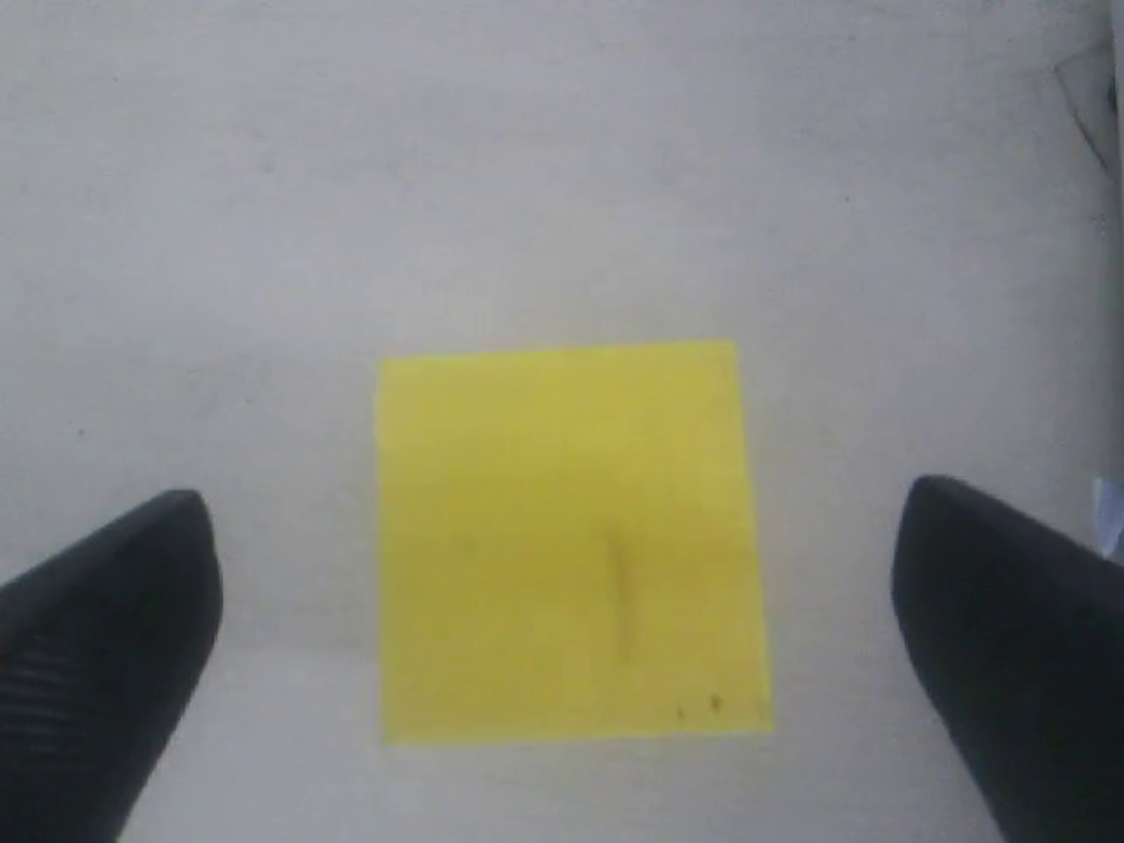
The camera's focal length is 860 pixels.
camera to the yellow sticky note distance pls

~14.4 centimetres.

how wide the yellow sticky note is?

~6.3 centimetres.

